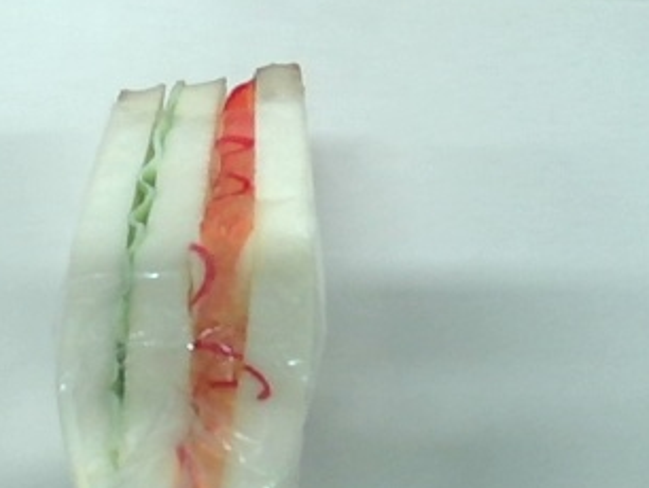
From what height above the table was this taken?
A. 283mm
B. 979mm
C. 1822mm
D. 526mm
A.
